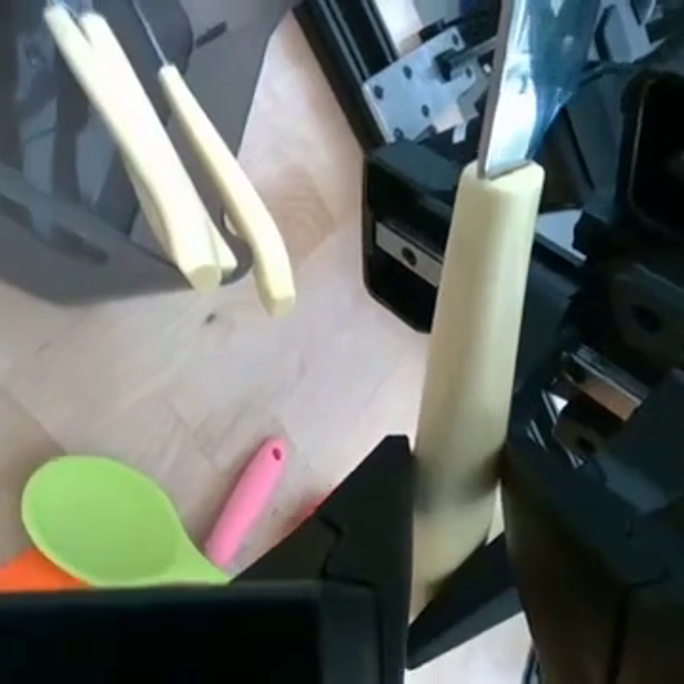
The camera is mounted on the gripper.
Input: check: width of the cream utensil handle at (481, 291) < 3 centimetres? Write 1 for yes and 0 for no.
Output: 1
